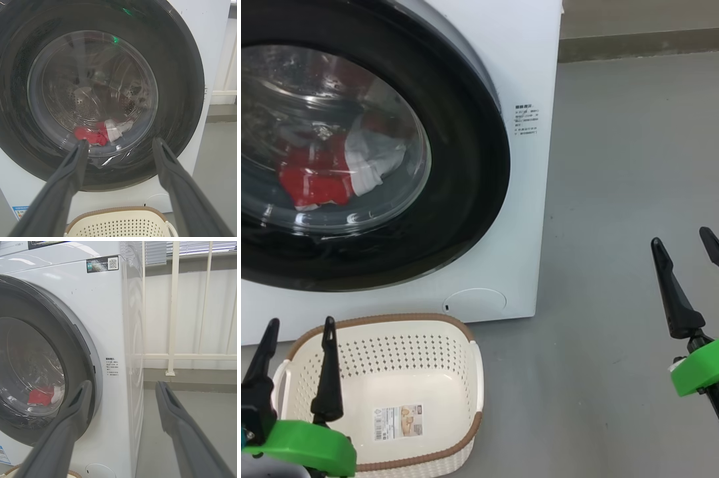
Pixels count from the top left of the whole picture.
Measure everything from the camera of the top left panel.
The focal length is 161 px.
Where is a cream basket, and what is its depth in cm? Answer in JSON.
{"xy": [119, 223], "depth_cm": 50.6}
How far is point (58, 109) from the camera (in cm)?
44.1
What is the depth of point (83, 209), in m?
0.529
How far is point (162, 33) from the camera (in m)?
0.294
